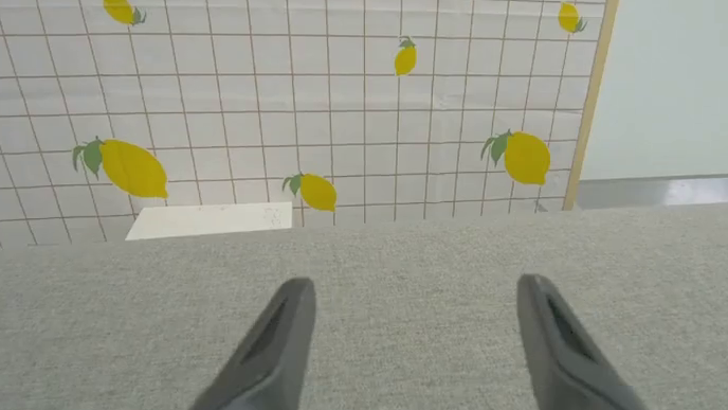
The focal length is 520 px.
Would you say the spot at pixel (332, 327) or the spot at pixel (539, 60) is farther from the camera?
The spot at pixel (539, 60)
Which one's further back, the spot at pixel (93, 86) or the spot at pixel (684, 168)?
The spot at pixel (684, 168)
Guess how far the spot at pixel (384, 72) is from the lens. A rough figure will do.
761 mm
What distance is the spot at pixel (402, 143) from the camera at? A rough figure will do.
810 mm
